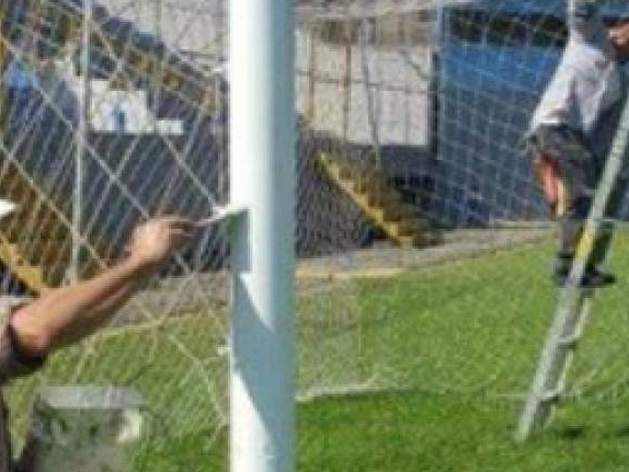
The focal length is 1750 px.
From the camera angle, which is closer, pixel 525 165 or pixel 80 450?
pixel 80 450

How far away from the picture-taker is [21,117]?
37.3 feet

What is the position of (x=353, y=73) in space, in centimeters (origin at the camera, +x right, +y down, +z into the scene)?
(39, -161, 1737)

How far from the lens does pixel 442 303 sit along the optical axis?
13.8m

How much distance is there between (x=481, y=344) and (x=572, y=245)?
3312 mm

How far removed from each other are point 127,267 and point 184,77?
542 centimetres

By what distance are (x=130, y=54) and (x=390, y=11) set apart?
4429mm

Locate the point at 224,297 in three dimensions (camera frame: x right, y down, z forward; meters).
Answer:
(-0.16, 0.11, 3.14)

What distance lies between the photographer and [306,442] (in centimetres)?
775

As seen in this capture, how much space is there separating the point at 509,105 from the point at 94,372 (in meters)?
10.2

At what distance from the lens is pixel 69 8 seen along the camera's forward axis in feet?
35.0

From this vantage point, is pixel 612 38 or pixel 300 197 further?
pixel 300 197

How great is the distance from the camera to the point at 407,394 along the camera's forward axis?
9251 mm

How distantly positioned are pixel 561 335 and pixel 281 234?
5.36 metres

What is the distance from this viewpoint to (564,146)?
8.25m

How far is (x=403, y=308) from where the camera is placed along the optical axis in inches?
525

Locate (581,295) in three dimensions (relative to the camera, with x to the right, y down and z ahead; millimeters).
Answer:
(1239, 275, 8130)

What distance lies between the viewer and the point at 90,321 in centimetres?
242

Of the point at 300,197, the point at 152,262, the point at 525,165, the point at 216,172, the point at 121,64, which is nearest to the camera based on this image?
the point at 152,262

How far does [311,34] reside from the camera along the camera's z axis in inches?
590

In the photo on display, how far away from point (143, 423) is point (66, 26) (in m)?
9.17

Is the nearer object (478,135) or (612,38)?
(612,38)

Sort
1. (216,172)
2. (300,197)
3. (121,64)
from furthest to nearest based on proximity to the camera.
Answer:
(300,197) → (121,64) → (216,172)
